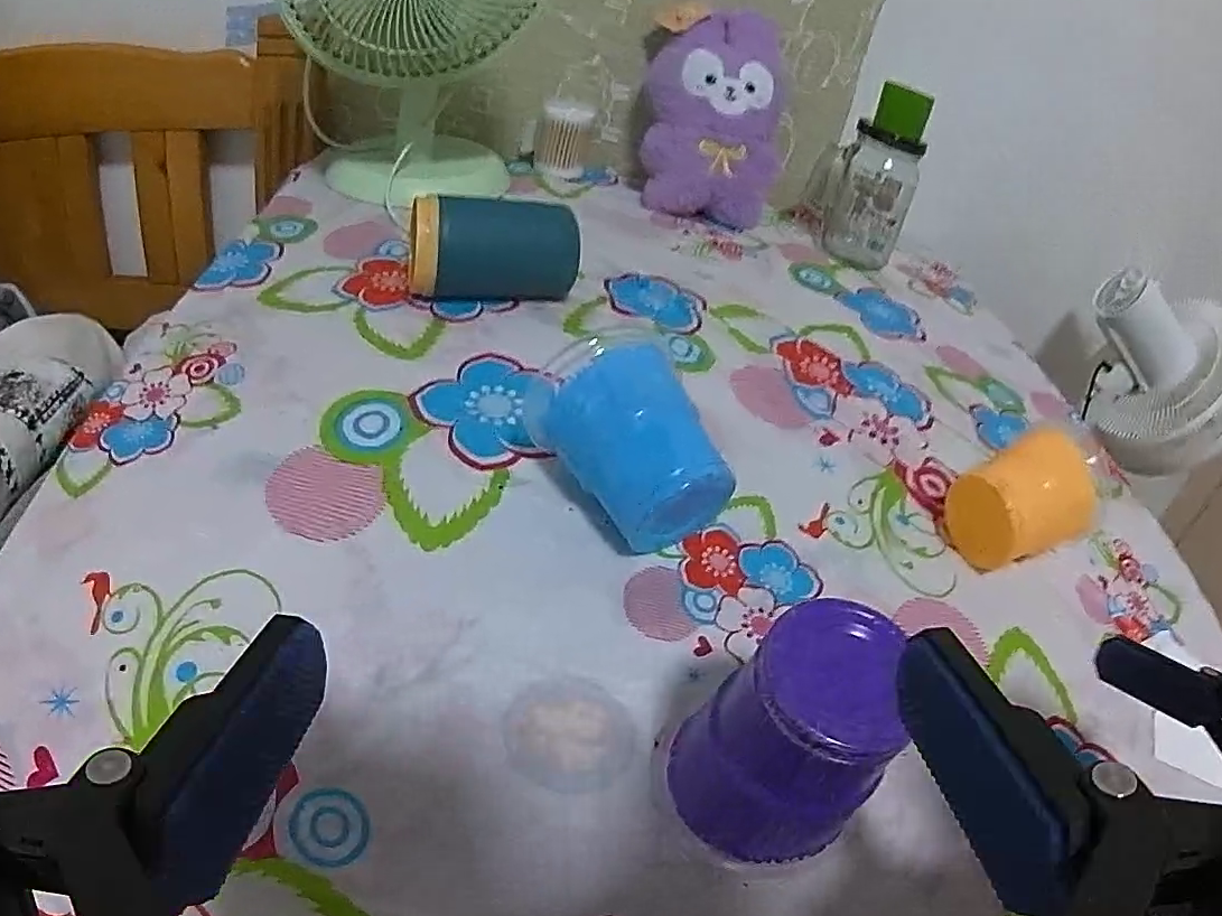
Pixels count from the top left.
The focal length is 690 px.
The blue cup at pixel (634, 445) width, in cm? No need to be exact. 6
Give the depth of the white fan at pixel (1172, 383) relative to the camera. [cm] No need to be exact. 68
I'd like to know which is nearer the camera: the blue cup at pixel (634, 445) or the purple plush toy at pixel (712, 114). blue cup
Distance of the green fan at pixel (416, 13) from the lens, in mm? 416
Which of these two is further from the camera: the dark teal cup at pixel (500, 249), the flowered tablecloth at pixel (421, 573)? dark teal cup
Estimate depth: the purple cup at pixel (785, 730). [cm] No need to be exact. 16
